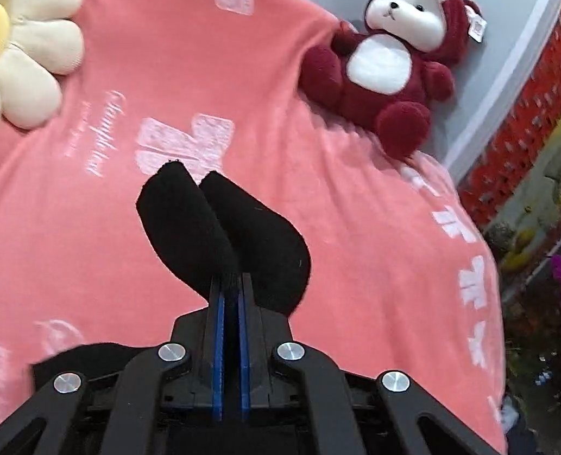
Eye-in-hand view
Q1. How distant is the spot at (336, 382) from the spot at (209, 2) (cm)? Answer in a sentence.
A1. The segment joining the spot at (209, 2) and the spot at (336, 382) has a length of 93.0 centimeters.

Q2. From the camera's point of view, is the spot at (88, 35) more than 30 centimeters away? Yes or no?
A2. Yes

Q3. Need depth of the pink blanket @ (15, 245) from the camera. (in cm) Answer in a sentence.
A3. Relative to the camera, the pink blanket @ (15, 245) sits at a depth of 32.7 centimeters.

